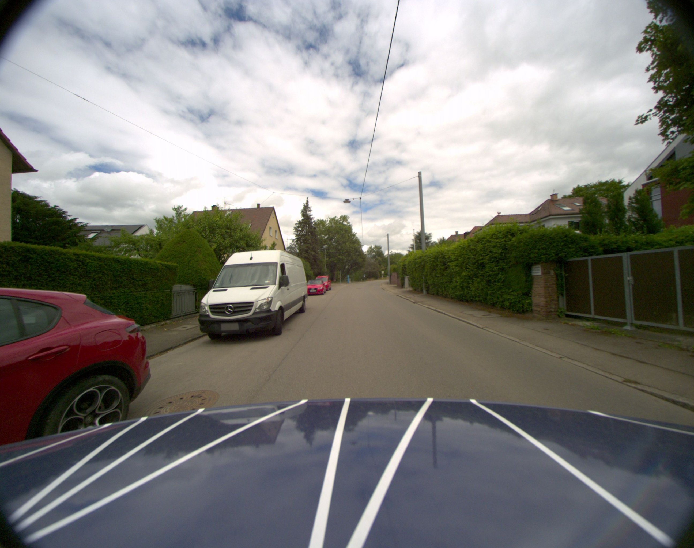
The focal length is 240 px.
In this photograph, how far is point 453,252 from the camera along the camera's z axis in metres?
12.5

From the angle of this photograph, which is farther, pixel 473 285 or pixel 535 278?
pixel 473 285

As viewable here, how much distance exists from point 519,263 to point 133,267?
11.5 meters

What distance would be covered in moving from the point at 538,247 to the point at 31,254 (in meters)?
11.9

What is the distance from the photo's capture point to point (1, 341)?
1.82m

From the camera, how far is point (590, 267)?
6.28 metres

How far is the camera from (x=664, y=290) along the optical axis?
15.9ft

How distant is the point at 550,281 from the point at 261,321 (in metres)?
8.13

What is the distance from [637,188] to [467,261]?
81.8 ft

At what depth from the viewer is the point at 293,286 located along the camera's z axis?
29.8 ft

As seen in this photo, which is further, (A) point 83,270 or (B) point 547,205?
(B) point 547,205

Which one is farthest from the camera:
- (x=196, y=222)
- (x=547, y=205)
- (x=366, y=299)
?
(x=547, y=205)

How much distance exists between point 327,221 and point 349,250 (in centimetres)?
1225

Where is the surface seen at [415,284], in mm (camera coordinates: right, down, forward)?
(5689, 653, 20780)

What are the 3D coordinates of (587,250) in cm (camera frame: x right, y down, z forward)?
(667, -74, 680)

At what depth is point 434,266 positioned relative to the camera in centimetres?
1500

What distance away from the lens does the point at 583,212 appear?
9.38m

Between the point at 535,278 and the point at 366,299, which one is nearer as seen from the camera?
the point at 535,278

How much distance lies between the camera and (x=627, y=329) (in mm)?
5484

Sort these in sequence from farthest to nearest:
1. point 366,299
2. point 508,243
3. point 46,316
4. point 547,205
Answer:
point 547,205 → point 366,299 → point 508,243 → point 46,316

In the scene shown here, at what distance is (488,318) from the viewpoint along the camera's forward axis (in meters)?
8.98

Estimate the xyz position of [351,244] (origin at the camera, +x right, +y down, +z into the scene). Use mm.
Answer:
(654, -7121, 54171)

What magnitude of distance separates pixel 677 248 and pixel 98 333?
1343 centimetres
